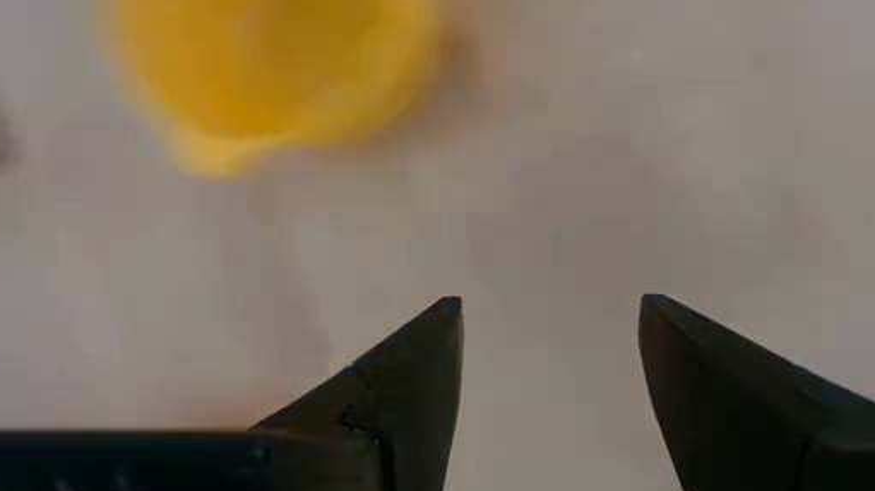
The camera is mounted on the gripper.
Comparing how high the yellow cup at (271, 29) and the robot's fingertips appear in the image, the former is higher.
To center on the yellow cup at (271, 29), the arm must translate left.
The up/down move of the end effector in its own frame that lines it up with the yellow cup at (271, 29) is 0.052 meters up.
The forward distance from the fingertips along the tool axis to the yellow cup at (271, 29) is 0.087 meters.
